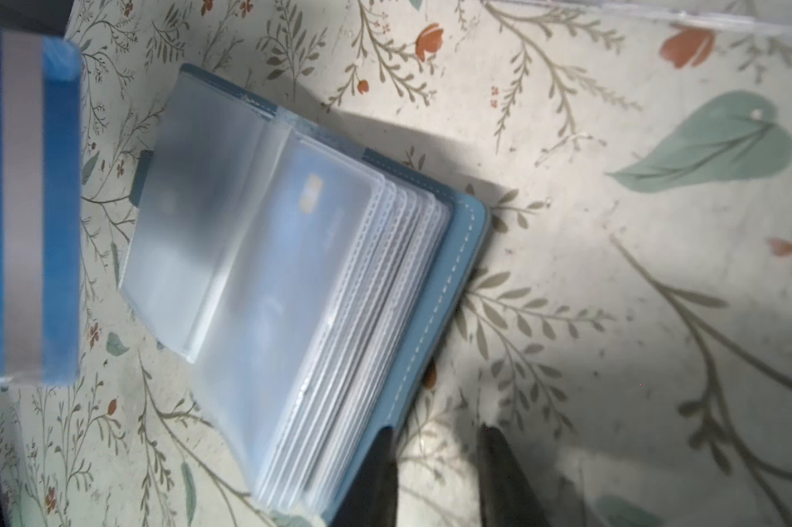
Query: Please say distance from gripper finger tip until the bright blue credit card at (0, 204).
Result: 12.1 cm
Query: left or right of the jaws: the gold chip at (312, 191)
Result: left
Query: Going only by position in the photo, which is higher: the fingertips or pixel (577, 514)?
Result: the fingertips
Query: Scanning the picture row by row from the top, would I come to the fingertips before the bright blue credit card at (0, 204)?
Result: no
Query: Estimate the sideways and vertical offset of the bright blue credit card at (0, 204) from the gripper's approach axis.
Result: 10.6 cm left, then 5.2 cm up
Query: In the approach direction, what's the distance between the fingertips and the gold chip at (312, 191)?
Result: 4.7 cm
